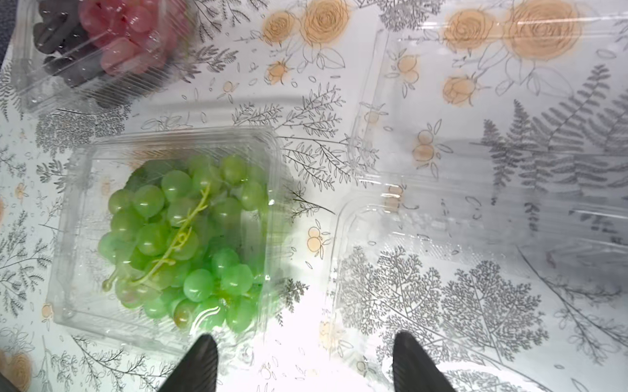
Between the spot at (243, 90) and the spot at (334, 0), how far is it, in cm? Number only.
10.1
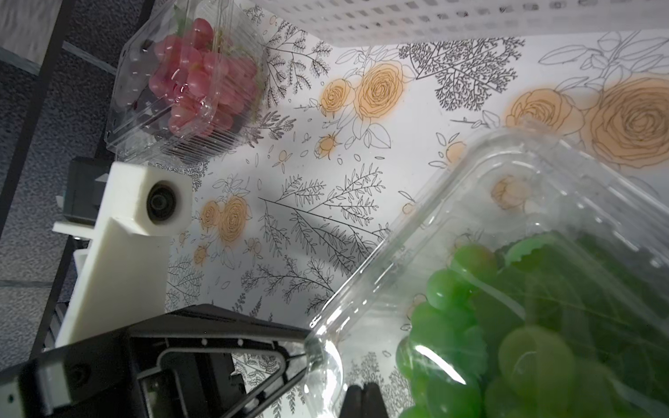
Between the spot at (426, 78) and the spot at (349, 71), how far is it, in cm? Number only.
6.9
